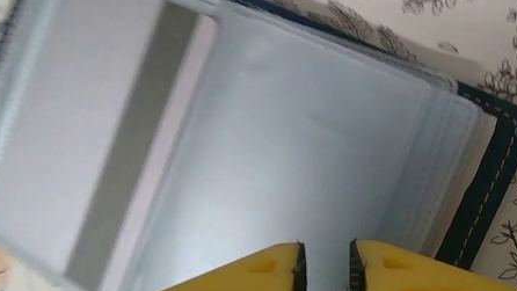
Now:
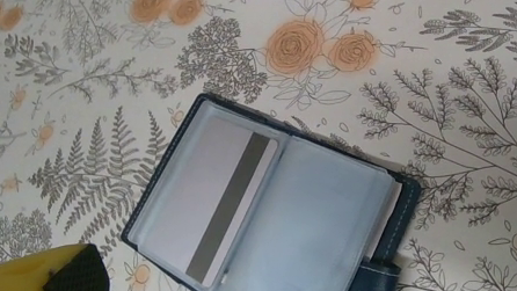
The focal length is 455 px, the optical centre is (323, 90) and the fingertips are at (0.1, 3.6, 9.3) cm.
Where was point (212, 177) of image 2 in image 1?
[92, 92]
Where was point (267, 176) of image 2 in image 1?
[201, 93]
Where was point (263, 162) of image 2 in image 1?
[191, 64]
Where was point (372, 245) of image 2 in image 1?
[432, 242]
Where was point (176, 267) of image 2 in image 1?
[47, 262]
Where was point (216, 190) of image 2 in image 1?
[102, 118]
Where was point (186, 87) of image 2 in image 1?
out of view
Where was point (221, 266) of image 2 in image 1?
[130, 263]
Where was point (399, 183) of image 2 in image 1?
[490, 116]
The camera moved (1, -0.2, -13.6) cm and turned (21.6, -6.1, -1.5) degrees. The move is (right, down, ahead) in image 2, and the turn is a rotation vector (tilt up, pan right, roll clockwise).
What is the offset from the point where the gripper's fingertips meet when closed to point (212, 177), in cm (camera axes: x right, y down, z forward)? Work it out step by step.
In image 1: (92, 92)
Lens distortion: small
Corrected for the turn = (92, 92) rotated by (-21.6, 6.1, 1.5) degrees = (134, 262)
Parallax in y = 262 - 177 = 85 px
Pixels from centre = 262 - 90 = 172 px
Depth = (focal length * move down - pixels from centre * move ahead) / parallax = (455 * (-0.2) - 172 * (-13.6)) / 85 = (-91 - (-2339.2)) / 85 = 2248.2 / 85 = 26.4 cm
Right of the camera = (x - centre x) * depth / focal length = (212 - 323) * 26.4 / 455 = -6.4 cm
Down from the camera = (y - centre y) * depth / focal length = (177 - 90) * 26.4 / 455 = 5.0 cm
From the fingertips = (right, down, depth) - fingertips = (-6.4, 5.0, 26.4) - (0.1, 3.6, 9.3) = (-6.5, 1.4, 17.1) cm
Between the fingers? no
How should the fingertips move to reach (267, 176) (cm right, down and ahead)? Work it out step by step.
In image 1: (201, 93)
Lens distortion: small
Corrected for the turn = (201, 93) rotated by (-21.6, 6.1, 1.5) degrees = (243, 269)
Parallax in y = 269 - 176 = 93 px
Pixels from centre = 269 - 90 = 179 px
Depth = (focal length * move down - pixels from centre * move ahead) / parallax = (455 * (-0.2) - 179 * (-13.6)) / 93 = (-91 - (-2434.4)) / 93 = 2343.4 / 93 = 25.2 cm
Right of the camera = (x - centre x) * depth / focal length = (267 - 323) * 25.2 / 455 = -3.1 cm
Down from the camera = (y - centre y) * depth / focal length = (176 - 90) * 25.2 / 455 = 4.8 cm
From the fingertips = (right, down, depth) - fingertips = (-3.1, 4.8, 25.2) - (0.1, 3.6, 9.3) = (-3.2, 1.2, 15.9) cm
Between the fingers? no
